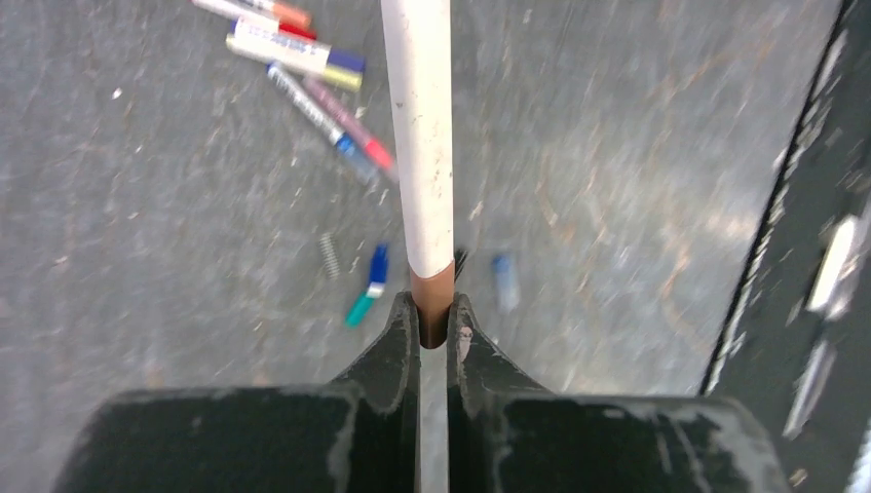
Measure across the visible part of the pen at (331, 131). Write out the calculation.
True span ~ 13.3 cm
Endpoints: (270, 62), (374, 180)
Apparent span = sqrt((374 - 270)**2 + (180 - 62)**2) = 157 px
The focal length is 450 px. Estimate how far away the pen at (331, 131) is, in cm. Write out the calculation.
Depth = focal length * true span / apparent span = 450 * 13.3 / 157 = 38.1 cm
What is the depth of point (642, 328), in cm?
34.8
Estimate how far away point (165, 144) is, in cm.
39.0
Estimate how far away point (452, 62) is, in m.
0.37
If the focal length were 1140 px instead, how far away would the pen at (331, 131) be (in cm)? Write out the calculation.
Depth = focal length * true span / apparent span = 1140 * 13.3 / 157 = 96.6 cm
